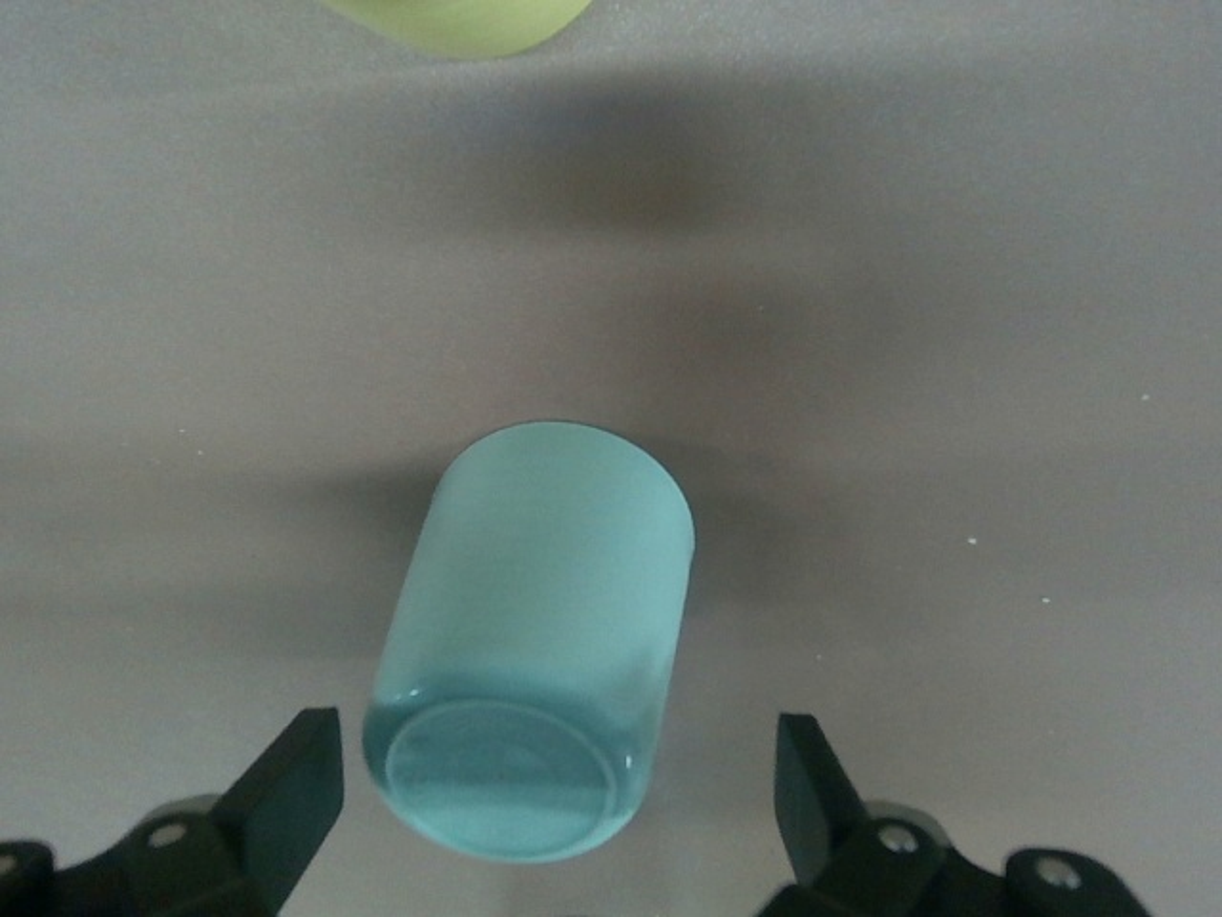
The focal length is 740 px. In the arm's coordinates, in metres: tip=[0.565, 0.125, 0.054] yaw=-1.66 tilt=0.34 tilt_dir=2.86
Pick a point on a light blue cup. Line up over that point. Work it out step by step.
Light blue cup: pixel (524, 673)
Where the gripper would land: (567, 730)
Offset right in the image ≈ -0.003 m
Offset up in the image ≈ 0.036 m
Image right, in the arm's axes = (cos(yaw), sin(yaw)) = (cos(-1.66), sin(-1.66)) = (-0.089, -0.996)
Image up, in the arm's axes = (-sin(yaw), cos(yaw)) = (0.996, -0.089)
Move = offset right × image right + offset up × image up = -0.003 × (-0.089, -0.996) + 0.036 × (0.996, -0.089) = (0.036, 0.000) m
New position = tip + move = (0.565, 0.125) + (0.036, 0.000) = (0.601, 0.125) m
Length of the move = √(0.036² + 0.000²) = 0.036 m
Lined up before moving (within 0.02 m)? 0.036 ≥ 0.02, so no
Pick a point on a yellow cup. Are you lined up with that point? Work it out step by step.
Yellow cup: pixel (468, 29)
Where the gripper would land: (567, 730)
Offset right in the image ≈ -0.014 m
Offset up in the image ≈ 0.137 m
Image right, in the arm's axes = (cos(yaw), sin(yaw)) = (cos(-1.66), sin(-1.66)) = (-0.089, -0.996)
Image up, in the arm's axes = (-sin(yaw), cos(yaw)) = (0.996, -0.089)
Move = offset right × image right + offset up × image up = -0.014 × (-0.089, -0.996) + 0.137 × (0.996, -0.089) = (0.138, 0.002) m
New position = tip + move = (0.565, 0.125) + (0.138, 0.002) = (0.703, 0.127) m
Length of the move = √(0.138² + 0.002²) = 0.138 m
Lined up (within 0.02 m)? 0.138 ≥ 0.02, so no
